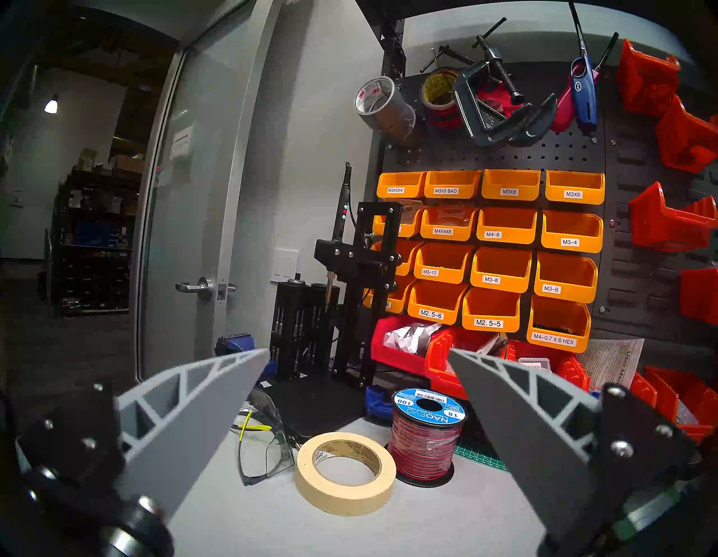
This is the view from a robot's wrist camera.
1. Is the masking-tape roll seen at (346, 473) at less than 0.5 metres from the camera? (Y/N)
Y
2. Please report the distance between the lens and the point at (464, 157).
~0.539 metres
3. Between the point at (299, 188) and the point at (444, 296), which is further from where the shot was taken?
the point at (299, 188)
